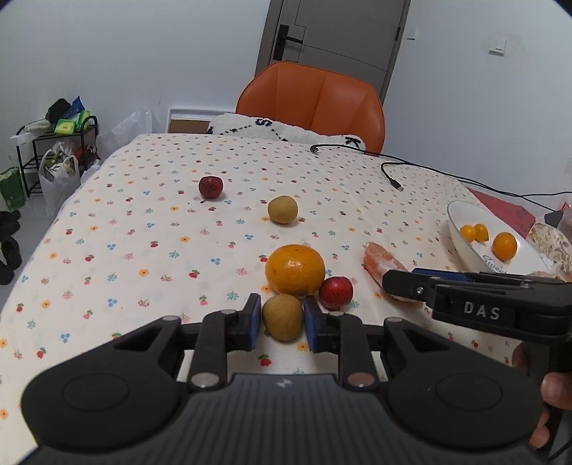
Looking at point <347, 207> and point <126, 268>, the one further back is point <347, 207>.
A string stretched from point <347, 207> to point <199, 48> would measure 148.0 cm.
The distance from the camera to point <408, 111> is 132.0 cm.
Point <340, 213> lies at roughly 28.8 cm from the camera.
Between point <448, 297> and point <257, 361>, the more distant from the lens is point <257, 361>.
